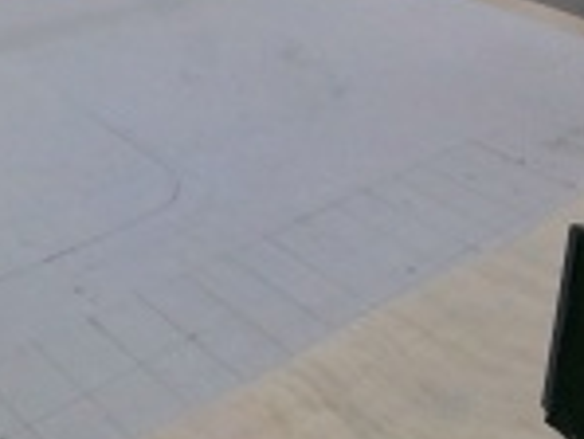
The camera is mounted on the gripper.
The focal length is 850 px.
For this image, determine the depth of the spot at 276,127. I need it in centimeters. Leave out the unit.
37.9
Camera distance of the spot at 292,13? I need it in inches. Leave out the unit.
20.1
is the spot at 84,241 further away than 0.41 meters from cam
No
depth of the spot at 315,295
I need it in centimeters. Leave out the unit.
28.1
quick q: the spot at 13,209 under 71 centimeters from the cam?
Yes
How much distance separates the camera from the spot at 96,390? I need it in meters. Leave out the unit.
0.226
